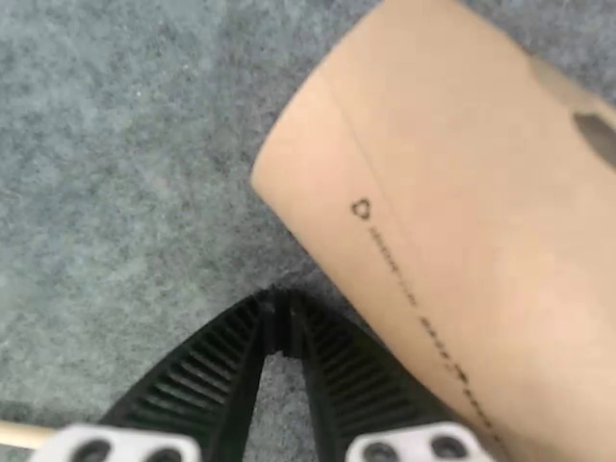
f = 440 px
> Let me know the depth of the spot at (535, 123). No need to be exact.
7 cm, roughly.
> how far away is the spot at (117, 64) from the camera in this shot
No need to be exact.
Roughly 12 cm.
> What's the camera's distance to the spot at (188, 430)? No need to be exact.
8 cm.
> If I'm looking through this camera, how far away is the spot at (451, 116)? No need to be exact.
8 cm.
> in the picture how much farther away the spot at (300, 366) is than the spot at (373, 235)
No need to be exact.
The gap is 4 cm.
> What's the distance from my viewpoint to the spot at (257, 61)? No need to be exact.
Its depth is about 12 cm.
